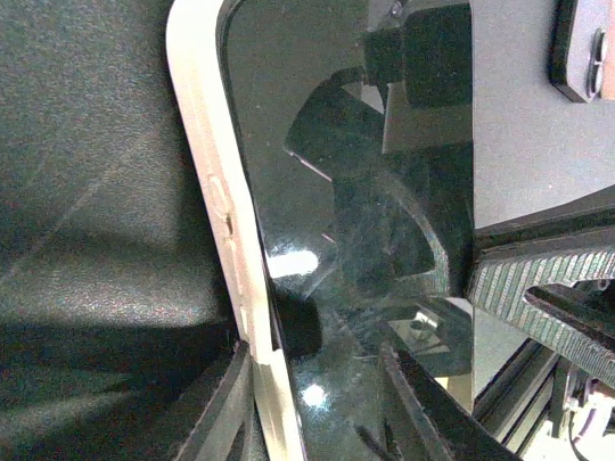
Input: Straight-line distance, point (x=576, y=191) to point (x=457, y=60)?
[A] 244 millimeters
[B] 465 millimeters
Output: A
Input: Looking at this photo, is the white case @ (x=203, y=112) farther from the camera than point (x=593, y=75)?
[A] Yes
[B] No
Output: B
Input: Need depth of point (x=576, y=191) from the camera.
[A] 198 millimeters
[B] 454 millimeters
[C] 688 millimeters
[D] 300 millimeters
Output: D
Input: Which of point (x=114, y=114) or point (x=457, y=60) is the shorter distance from the camera?
[A] point (x=114, y=114)
[B] point (x=457, y=60)
Output: A
Input: Estimate, in the real 3D scene, the distance from point (x=593, y=75) to the white case @ (x=203, y=112).
[A] 1652 millimeters
[B] 478 millimeters
[C] 257 millimeters
[D] 889 millimeters
Output: C
